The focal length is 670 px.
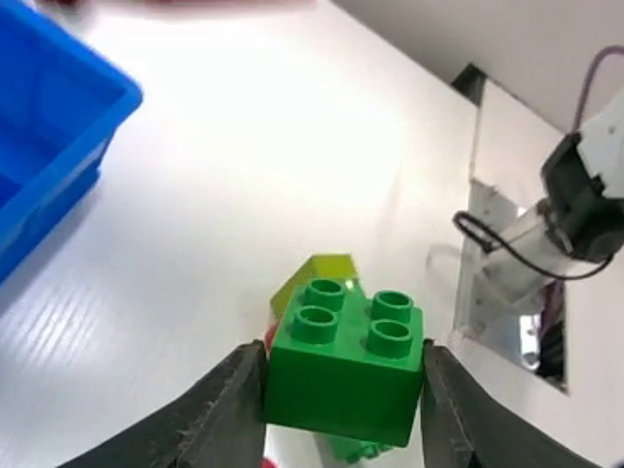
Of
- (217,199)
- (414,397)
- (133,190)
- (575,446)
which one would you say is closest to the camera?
(414,397)

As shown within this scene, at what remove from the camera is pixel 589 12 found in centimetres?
73.6

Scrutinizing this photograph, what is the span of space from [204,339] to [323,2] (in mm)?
449

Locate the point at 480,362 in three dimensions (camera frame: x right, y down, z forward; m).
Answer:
(0.142, 0.108, 0.544)

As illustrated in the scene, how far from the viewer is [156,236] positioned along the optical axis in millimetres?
461

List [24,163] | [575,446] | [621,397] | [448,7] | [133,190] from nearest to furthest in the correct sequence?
[24,163]
[133,190]
[575,446]
[621,397]
[448,7]

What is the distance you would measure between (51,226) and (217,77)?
225 millimetres

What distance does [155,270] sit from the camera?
1.460 ft

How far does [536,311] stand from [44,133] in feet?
1.43

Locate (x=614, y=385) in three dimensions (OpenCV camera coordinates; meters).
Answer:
(0.294, 0.147, 0.613)

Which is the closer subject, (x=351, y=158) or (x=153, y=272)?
(x=153, y=272)

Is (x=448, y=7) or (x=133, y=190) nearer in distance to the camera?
(x=133, y=190)

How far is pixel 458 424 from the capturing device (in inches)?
3.68

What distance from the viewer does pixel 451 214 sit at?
0.64 m

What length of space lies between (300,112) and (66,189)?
259 mm

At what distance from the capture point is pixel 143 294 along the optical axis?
0.43 m

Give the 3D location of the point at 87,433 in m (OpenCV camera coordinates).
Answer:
(-0.122, 0.109, 0.366)

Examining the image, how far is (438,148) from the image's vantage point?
2.280ft

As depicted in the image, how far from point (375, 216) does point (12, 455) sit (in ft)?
1.13

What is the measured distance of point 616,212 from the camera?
1.616 ft

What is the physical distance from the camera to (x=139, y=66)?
543 millimetres

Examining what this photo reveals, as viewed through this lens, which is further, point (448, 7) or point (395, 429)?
point (448, 7)

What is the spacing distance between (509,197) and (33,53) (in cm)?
48.0
